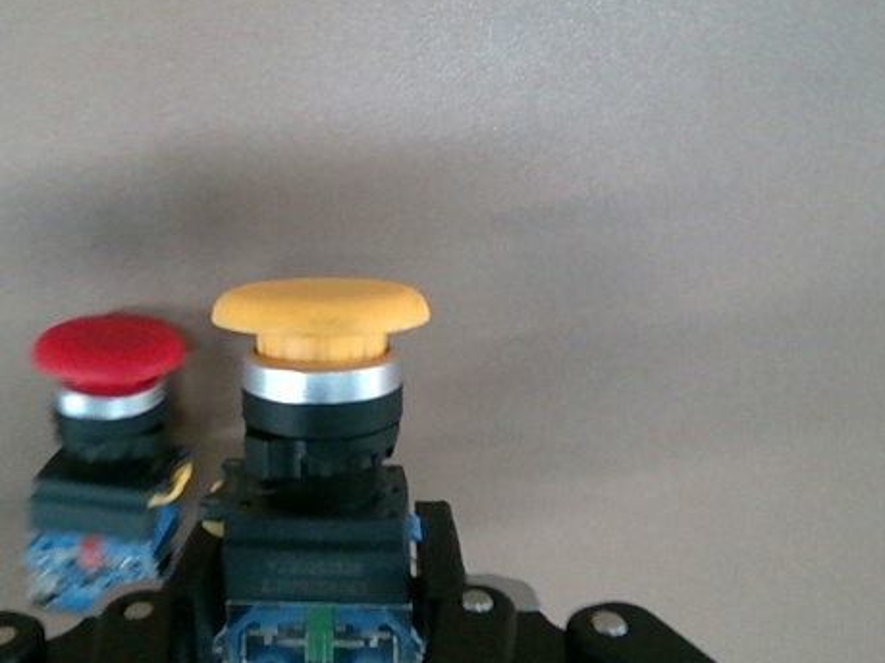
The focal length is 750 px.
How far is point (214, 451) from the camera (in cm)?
22.4
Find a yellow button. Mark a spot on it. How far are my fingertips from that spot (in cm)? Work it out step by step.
Where the fingertips would meet: at (325, 540), depth ~ 16.4 cm
Yellow button: at (317, 322), depth ~ 13.0 cm
Ahead = object depth - fingertip depth = 13.0 - 16.4 = -3.4 cm
Right of the fingertips ~ 0.1 cm
Down from the fingertips ~ -5.0 cm
Total distance = sqrt(ahead**2 + right**2 + down**2) = sqrt((-3.4)**2 + 0.1**2 + (-5.0)**2) = 6.0 cm
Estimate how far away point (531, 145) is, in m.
0.203
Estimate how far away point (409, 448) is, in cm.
22.1
